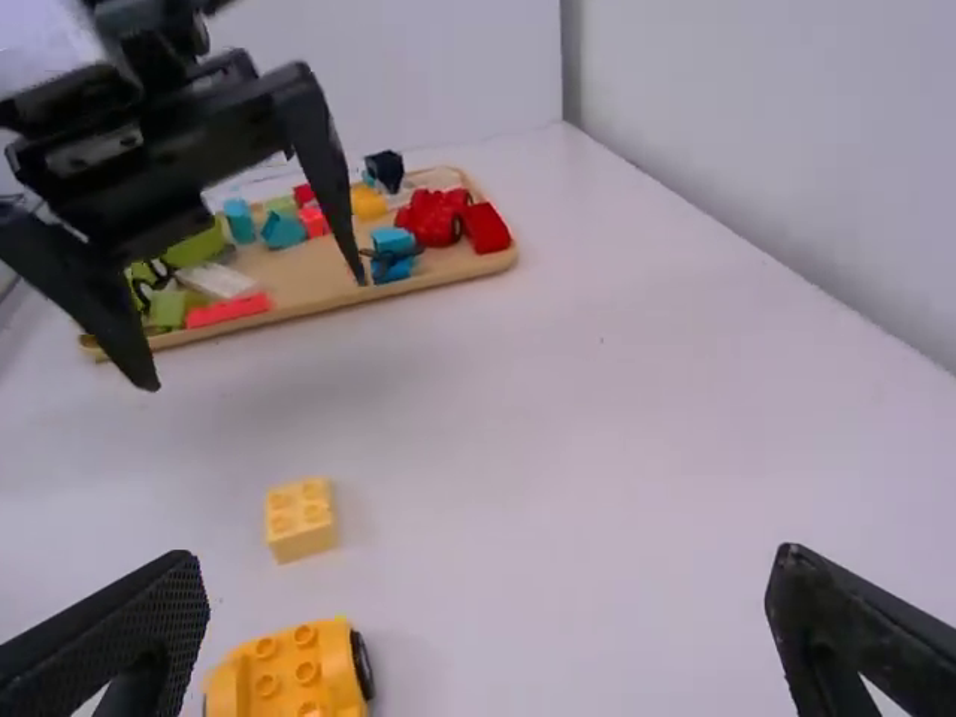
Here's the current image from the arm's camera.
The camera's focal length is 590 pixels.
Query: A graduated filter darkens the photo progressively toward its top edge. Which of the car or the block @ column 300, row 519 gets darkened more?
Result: the block
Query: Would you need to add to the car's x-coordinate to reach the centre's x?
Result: yes
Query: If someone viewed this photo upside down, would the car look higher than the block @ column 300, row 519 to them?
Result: yes
